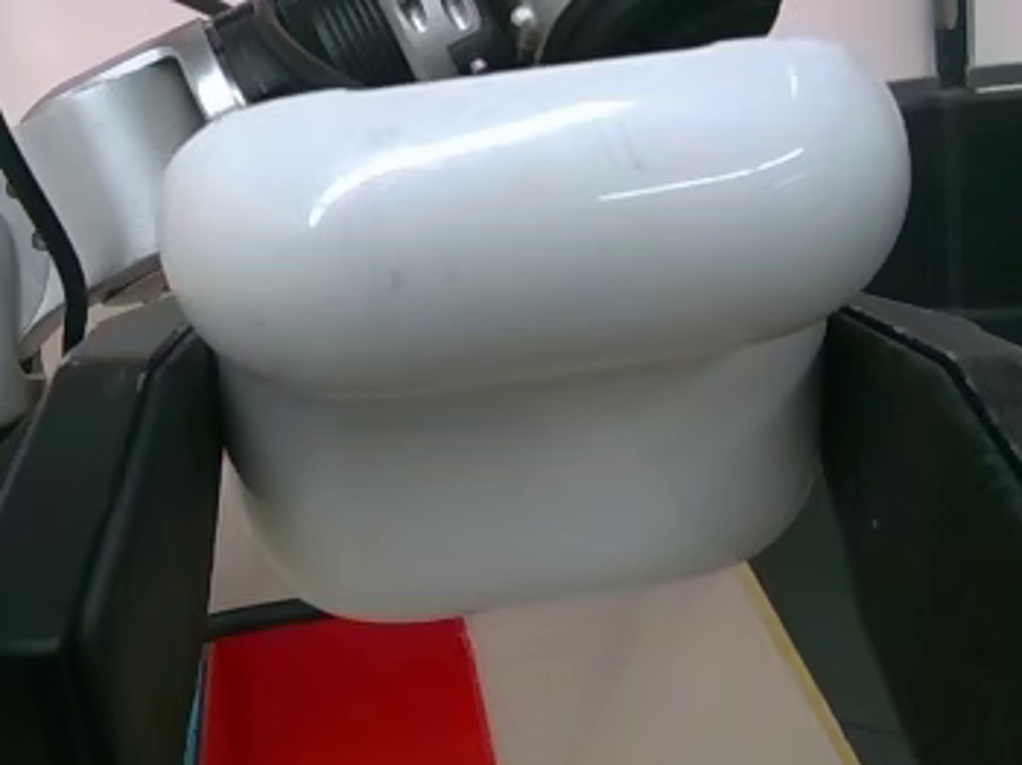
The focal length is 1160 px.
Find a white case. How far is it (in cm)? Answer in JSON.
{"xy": [535, 325], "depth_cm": 7.9}
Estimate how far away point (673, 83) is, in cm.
8.1
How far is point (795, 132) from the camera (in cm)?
7.9
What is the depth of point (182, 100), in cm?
29.0
